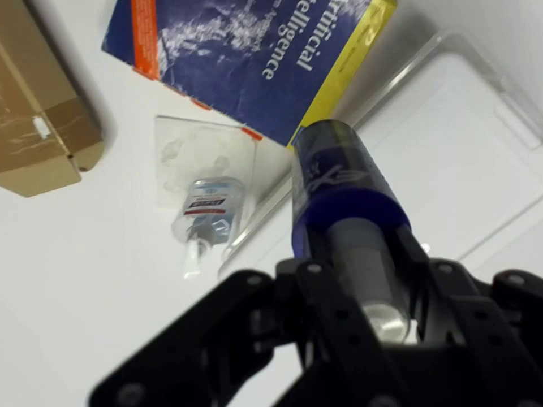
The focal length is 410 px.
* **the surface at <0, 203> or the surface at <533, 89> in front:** the surface at <533, 89>
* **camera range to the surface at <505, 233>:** 40.9 centimetres
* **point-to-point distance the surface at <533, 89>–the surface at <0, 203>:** 69.0 centimetres
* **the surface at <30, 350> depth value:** 70.6 centimetres
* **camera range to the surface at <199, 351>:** 9.2 centimetres
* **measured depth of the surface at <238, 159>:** 52.0 centimetres
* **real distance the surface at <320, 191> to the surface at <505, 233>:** 31.7 centimetres
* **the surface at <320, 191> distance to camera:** 17.6 centimetres
